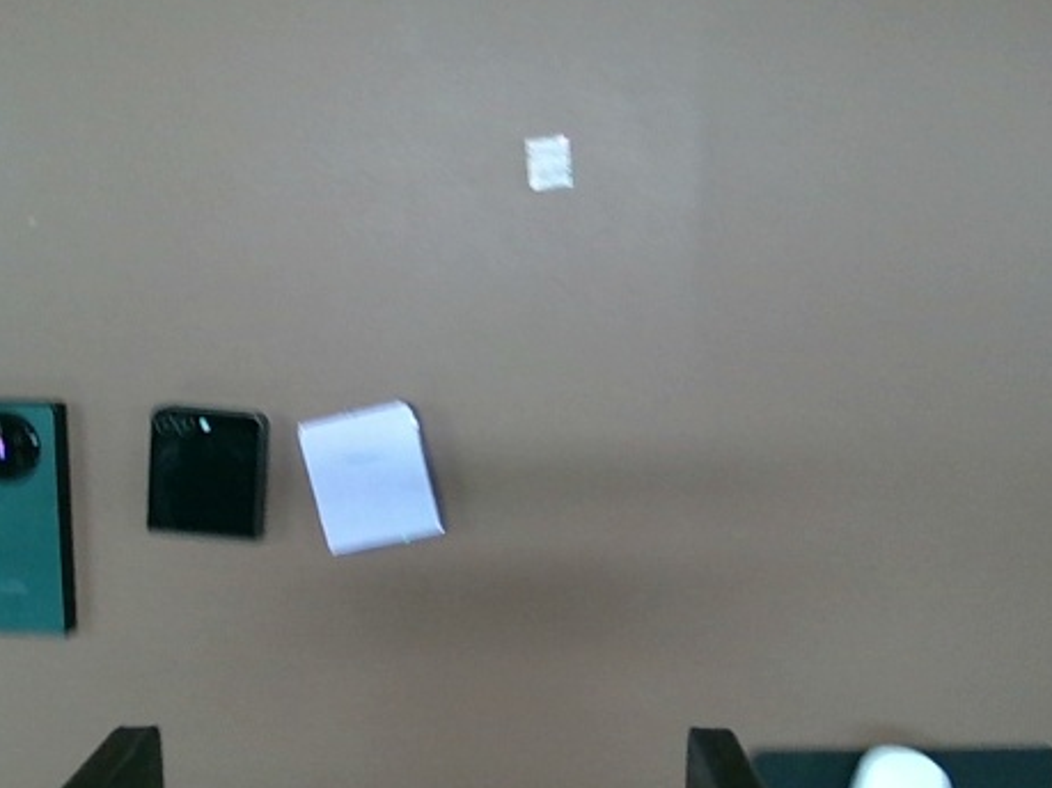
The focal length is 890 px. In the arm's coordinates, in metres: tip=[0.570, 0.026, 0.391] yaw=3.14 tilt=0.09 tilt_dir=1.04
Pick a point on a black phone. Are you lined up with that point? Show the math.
Black phone: at (207, 454)
Spot straight below the gripper: (494, 406)
Error right in the picture ~ -0.181 m
Error up in the picture ~ -0.026 m
Picture right, in the arm's axes = (cos(yaw), sin(yaw)) = (cos(3.14), sin(3.14)) = (-1.000, 0.002)
Picture up, in the arm's axes = (-sin(yaw), cos(yaw)) = (-0.002, -1.000)
Move = error right * picture right + error up * picture up = -0.181 * (-1.000, 0.002) + (-0.026) * (-0.002, -1.000) = (0.181, 0.026) m
Goal = tip + move = (0.570, 0.026) + (0.181, 0.026) = (0.751, 0.052) m
Distance to move = sqrt(0.181**2 + 0.026**2) = 0.183 m
Lined up (within 0.02 m)? 0.183 >= 0.02, so no
